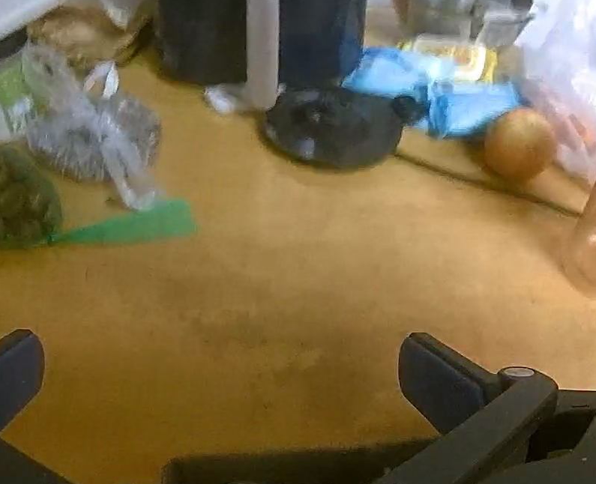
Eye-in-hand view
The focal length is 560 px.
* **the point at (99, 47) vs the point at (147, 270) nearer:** the point at (147, 270)
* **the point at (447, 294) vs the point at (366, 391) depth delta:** 6 cm
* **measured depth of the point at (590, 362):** 39 cm
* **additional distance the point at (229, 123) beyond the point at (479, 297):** 13 cm
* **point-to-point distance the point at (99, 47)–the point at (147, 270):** 36 cm
